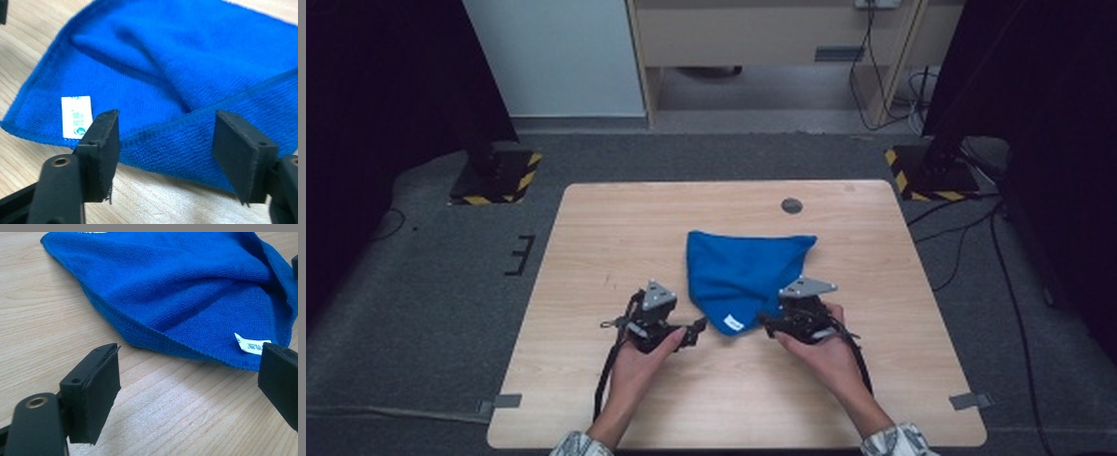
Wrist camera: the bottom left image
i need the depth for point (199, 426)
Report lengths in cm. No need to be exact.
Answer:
13 cm
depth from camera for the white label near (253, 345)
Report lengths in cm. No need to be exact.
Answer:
16 cm
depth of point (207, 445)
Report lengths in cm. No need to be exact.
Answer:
12 cm
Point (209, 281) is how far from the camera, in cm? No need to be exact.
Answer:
18 cm
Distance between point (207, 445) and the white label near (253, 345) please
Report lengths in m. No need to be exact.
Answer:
0.09 m
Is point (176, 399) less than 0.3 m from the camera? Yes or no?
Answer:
Yes
